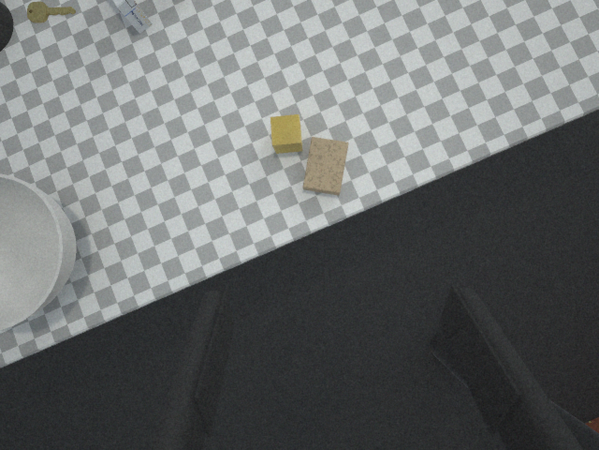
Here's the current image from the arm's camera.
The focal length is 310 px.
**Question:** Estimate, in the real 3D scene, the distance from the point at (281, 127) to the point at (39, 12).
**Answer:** approximately 12.1 inches

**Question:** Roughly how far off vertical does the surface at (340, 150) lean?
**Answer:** approximately 90°

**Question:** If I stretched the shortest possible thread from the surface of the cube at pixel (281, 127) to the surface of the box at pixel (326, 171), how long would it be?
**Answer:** approximately 0.3 inches

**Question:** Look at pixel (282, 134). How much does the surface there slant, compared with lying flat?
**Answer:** approximately 0°

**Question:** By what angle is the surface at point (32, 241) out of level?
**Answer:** approximately 0°

